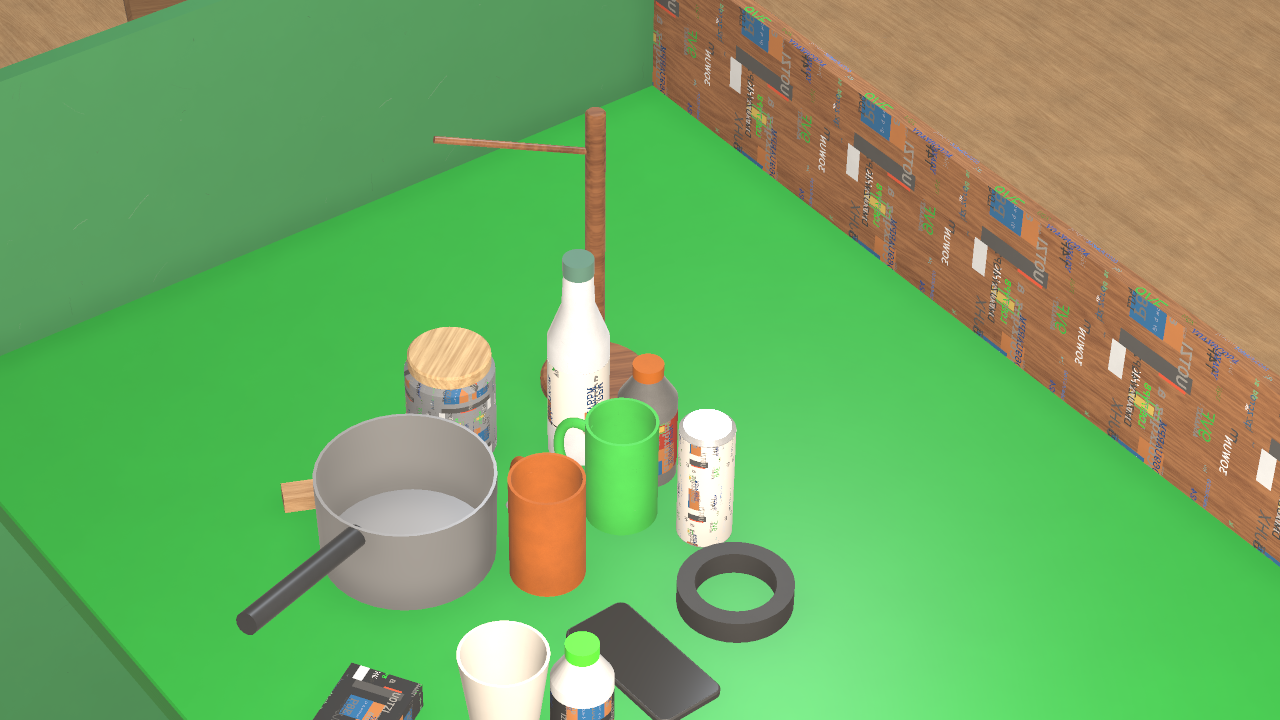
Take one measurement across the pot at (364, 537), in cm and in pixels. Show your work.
True size ~ 17.6 cm
Opposite edges: (349, 428), (375, 606)
Size in the image = sqrt((375 - 349)**2 + (606 - 428)**2) = 180 px
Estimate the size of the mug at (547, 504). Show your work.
True size ~ 13.3 cm
Opposite edges: (547, 453), (547, 596)
Size in the image = 596 - 453 = 143 px
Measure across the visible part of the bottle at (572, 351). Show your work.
True size ~ 5.9 cm
Opposite edges: (547, 351), (609, 351)
Size in the image = 609 - 547 = 62 px
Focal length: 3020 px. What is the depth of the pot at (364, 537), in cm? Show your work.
Depth = focal length * true size / size in the image = 3020 * 17.6 / 180 = 295.3 cm
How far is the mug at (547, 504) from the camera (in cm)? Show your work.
Depth = focal length * true size / size in the image = 3020 * 13.3 / 143 = 280.9 cm
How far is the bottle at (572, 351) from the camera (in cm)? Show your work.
Depth = focal length * true size / size in the image = 3020 * 5.9 / 62 = 287.4 cm
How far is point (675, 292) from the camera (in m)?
3.15
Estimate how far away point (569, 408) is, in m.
2.89
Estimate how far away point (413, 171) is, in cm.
327.4
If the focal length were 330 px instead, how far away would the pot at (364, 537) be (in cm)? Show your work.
Depth = focal length * true size / size in the image = 330 * 17.6 / 180 = 32.3 cm
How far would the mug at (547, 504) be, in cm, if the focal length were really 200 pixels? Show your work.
Depth = focal length * true size / size in the image = 200 * 13.3 / 143 = 18.6 cm
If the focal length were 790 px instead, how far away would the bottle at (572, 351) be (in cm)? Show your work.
Depth = focal length * true size / size in the image = 790 * 5.9 / 62 = 75.2 cm
